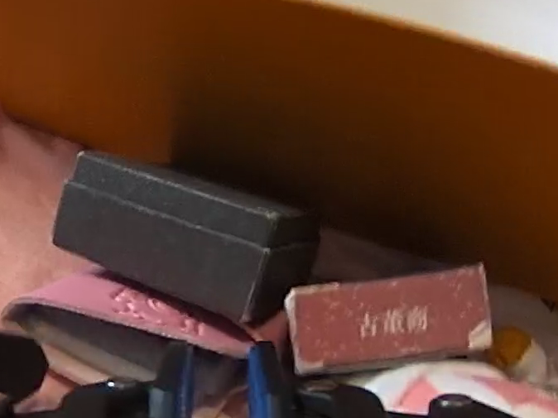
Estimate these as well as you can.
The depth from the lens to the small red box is 16.4cm.
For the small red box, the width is 2.3cm.
